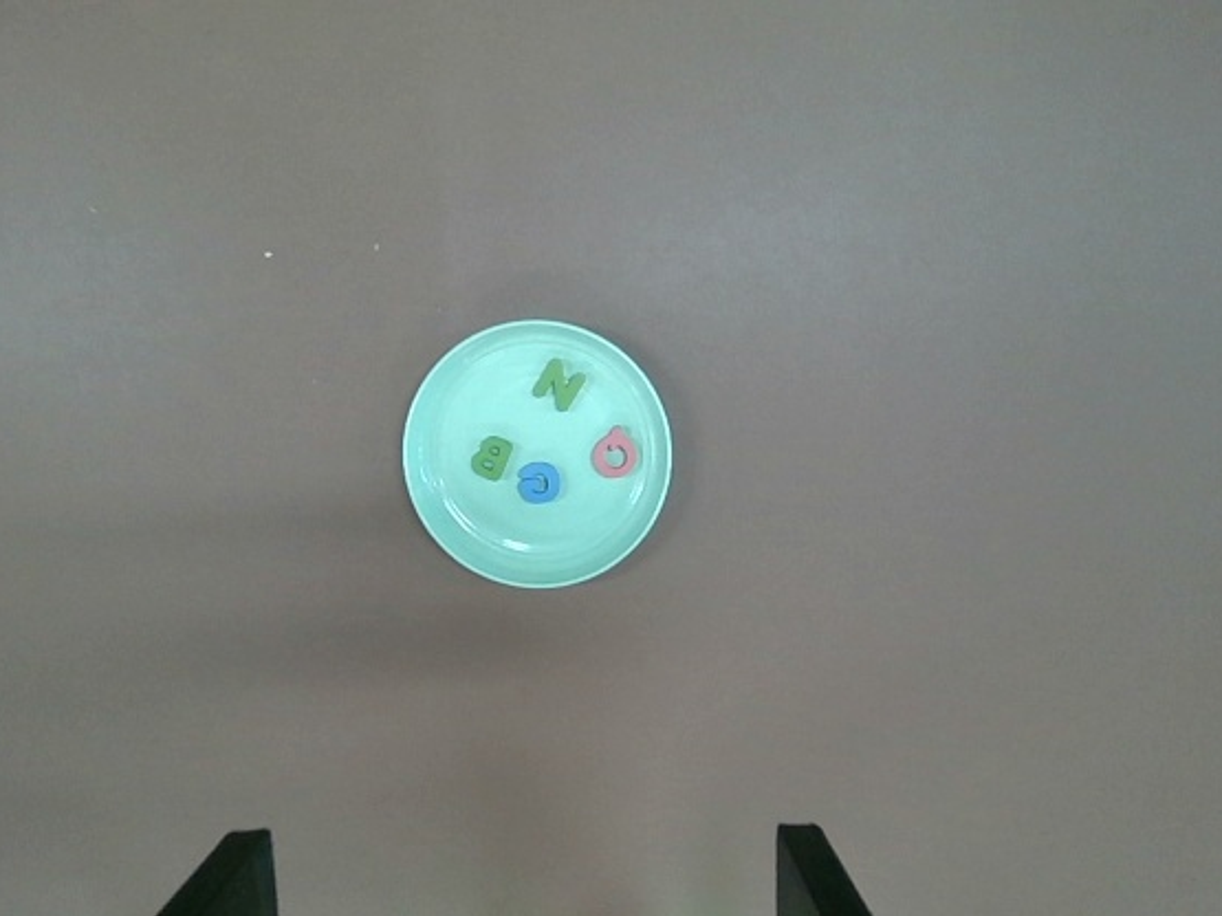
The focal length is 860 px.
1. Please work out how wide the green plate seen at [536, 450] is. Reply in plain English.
From the image, the width of the green plate seen at [536, 450] is estimated at 19.7 centimeters.
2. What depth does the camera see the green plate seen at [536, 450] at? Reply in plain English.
The distance between the lens and the green plate seen at [536, 450] is 65.0 centimeters.
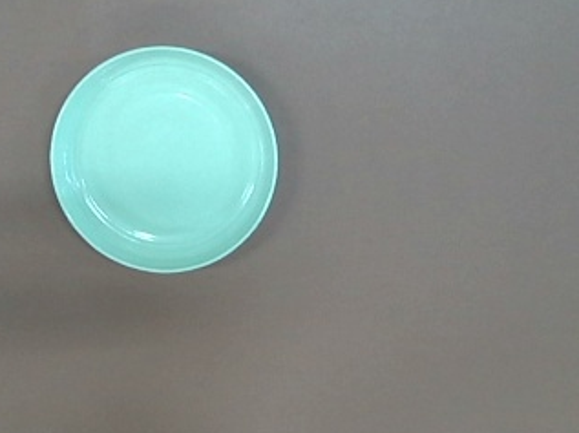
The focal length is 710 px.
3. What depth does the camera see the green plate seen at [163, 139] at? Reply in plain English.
The distance between the lens and the green plate seen at [163, 139] is 63.5 centimeters.
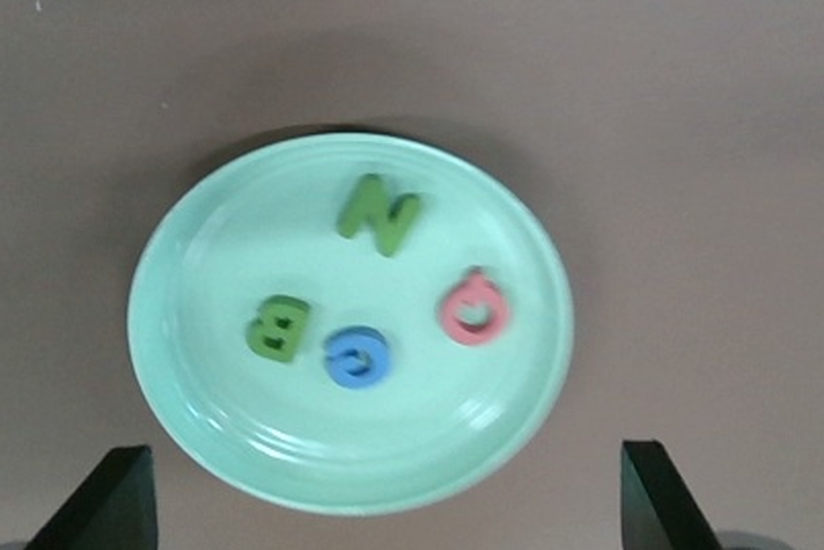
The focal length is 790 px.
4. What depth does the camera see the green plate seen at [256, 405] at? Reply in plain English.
The distance between the lens and the green plate seen at [256, 405] is 38.8 centimeters.
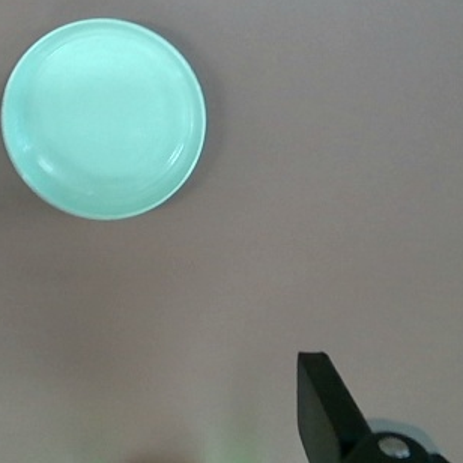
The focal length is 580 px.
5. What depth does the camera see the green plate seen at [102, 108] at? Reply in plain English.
The distance between the lens and the green plate seen at [102, 108] is 58.7 centimeters.
